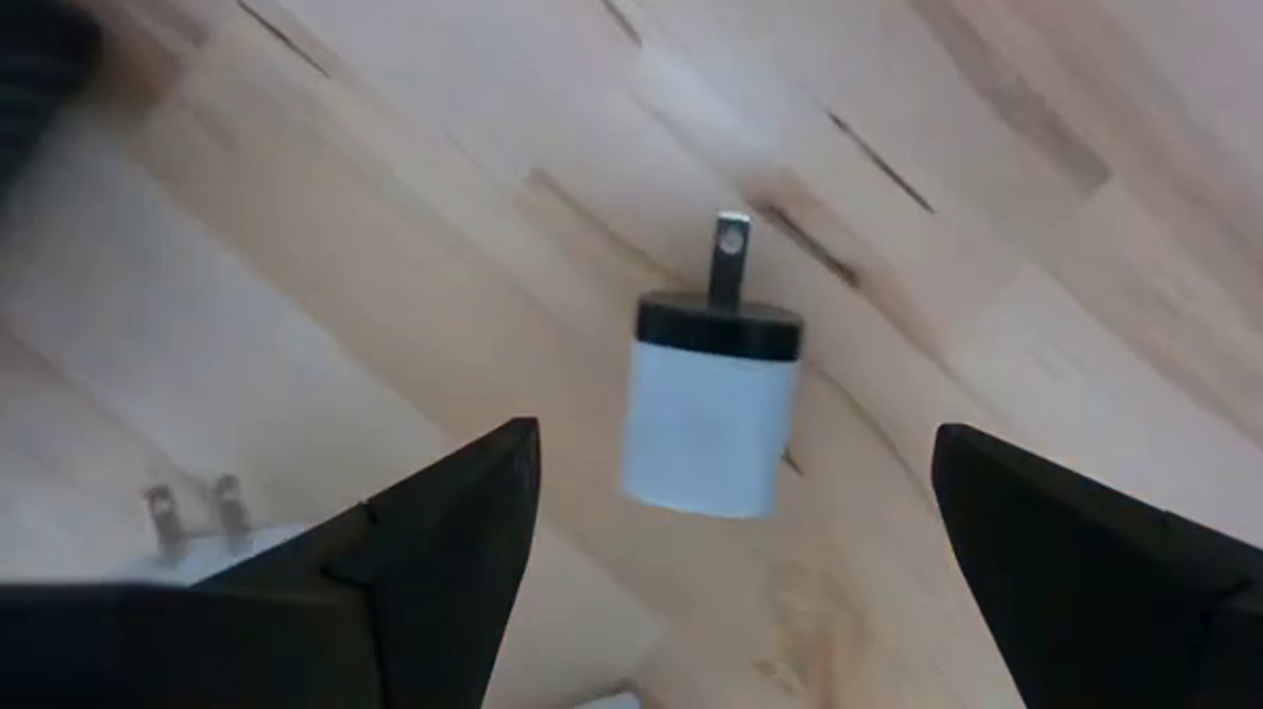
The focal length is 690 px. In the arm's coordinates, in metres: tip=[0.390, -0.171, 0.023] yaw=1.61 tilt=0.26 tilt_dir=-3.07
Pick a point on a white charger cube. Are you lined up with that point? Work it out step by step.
White charger cube: pixel (714, 353)
Spot straight below the gripper: (738, 434)
Error right in the image ≈ -0.004 m
Error up in the image ≈ 0.013 m
Image right, in the arm's axes = (cos(yaw), sin(yaw)) = (cos(1.61), sin(1.61)) = (-0.039, 0.999)
Image up, in the arm's axes = (-sin(yaw), cos(yaw)) = (-0.999, -0.039)
Move = error right × image right + error up × image up = -0.004 × (-0.039, 0.999) + 0.013 × (-0.999, -0.039) = (-0.013, -0.005) m
Goal = tip + move = (0.390, -0.171) + (-0.013, -0.005) = (0.377, -0.176) m
Length of the move = √((-0.013)² + (-0.005)²) = 0.014 m
Lined up (within 0.02 m)? 0.014 < 0.02, so yes
